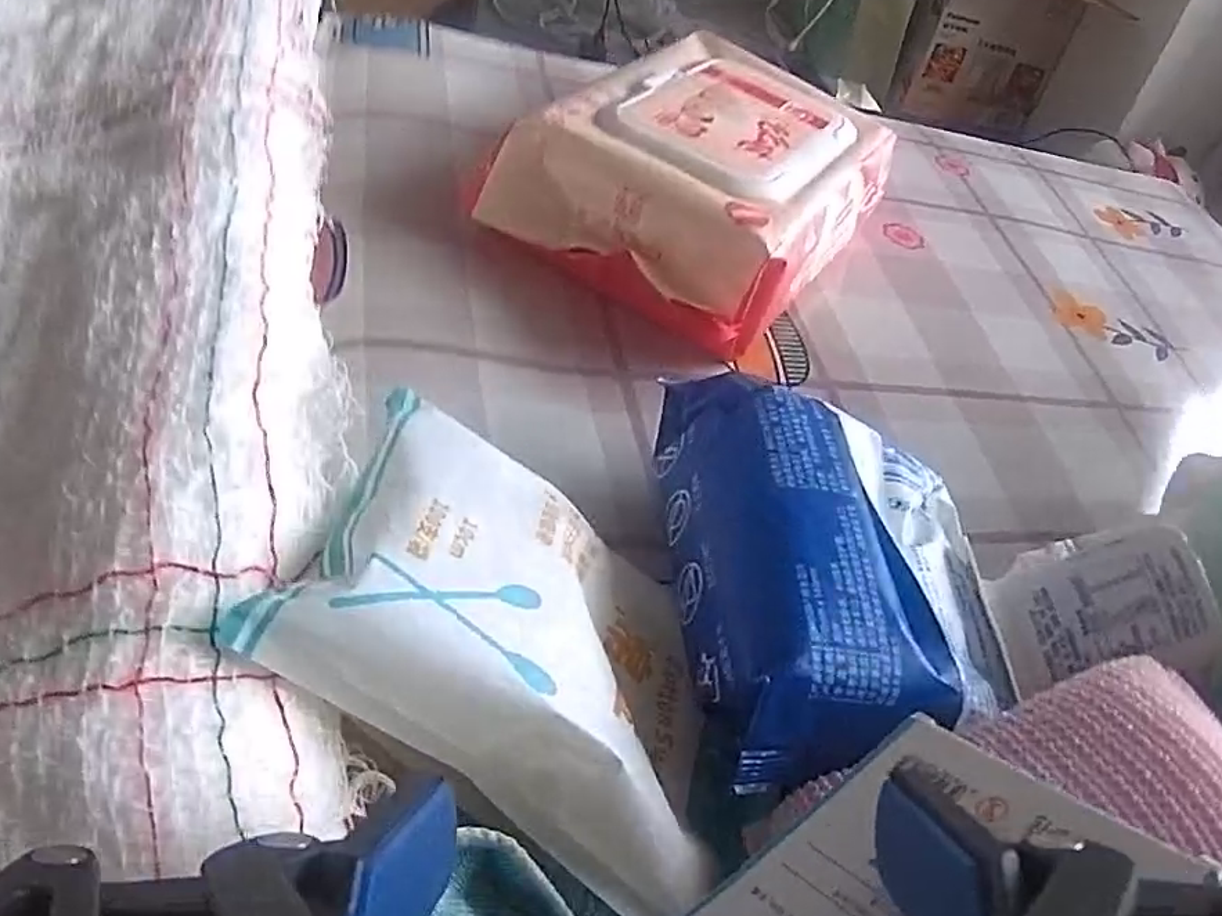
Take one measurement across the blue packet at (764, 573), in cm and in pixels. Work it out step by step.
Physical size: about 5.4 cm
Edges: (676, 603), (889, 533)
Size in pixels = sqrt((889 - 676)^2 + (603 - 533)^2) = 224 px
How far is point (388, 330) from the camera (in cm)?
31.7
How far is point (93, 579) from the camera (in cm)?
17.0
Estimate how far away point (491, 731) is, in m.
0.191
